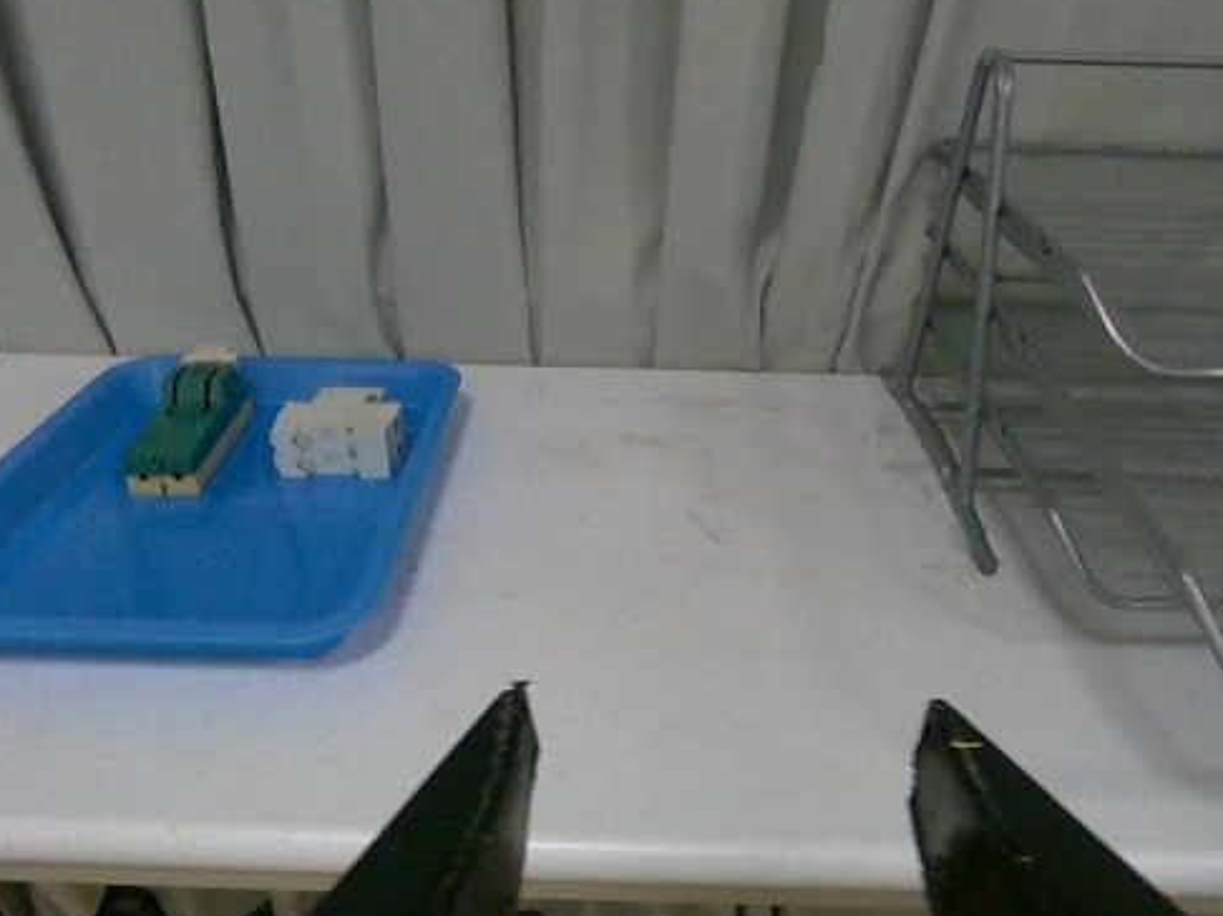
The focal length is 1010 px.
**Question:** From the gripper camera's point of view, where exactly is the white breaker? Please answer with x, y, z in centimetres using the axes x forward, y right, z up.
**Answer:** [63.8, -17.9, 2.9]

